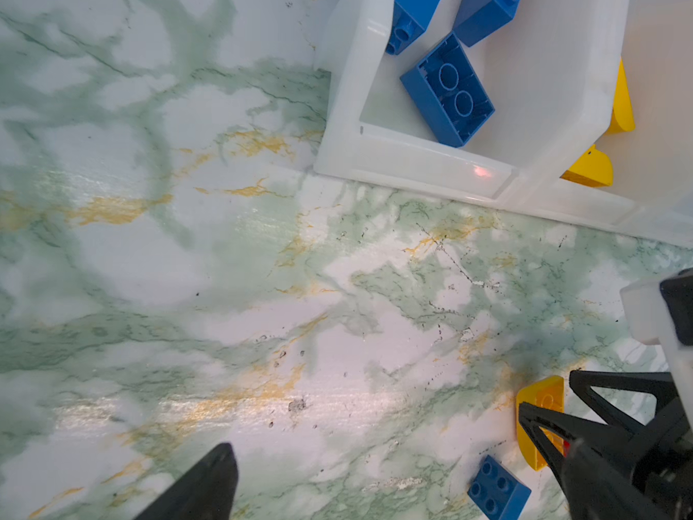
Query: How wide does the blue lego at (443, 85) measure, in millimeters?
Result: Just about 38 mm.
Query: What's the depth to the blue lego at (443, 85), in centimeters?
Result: Somewhere near 19.1 cm.
